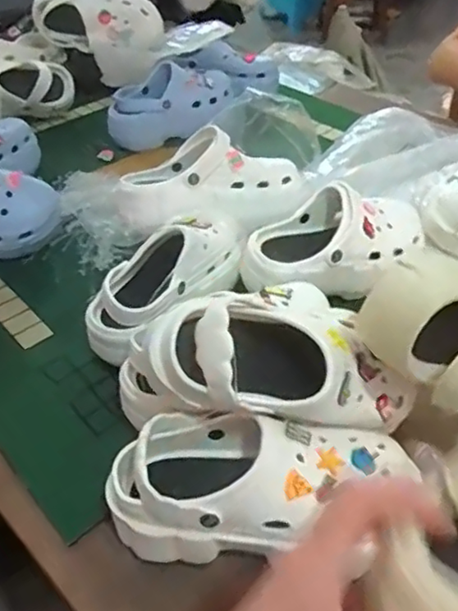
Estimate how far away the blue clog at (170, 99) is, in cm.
110.0
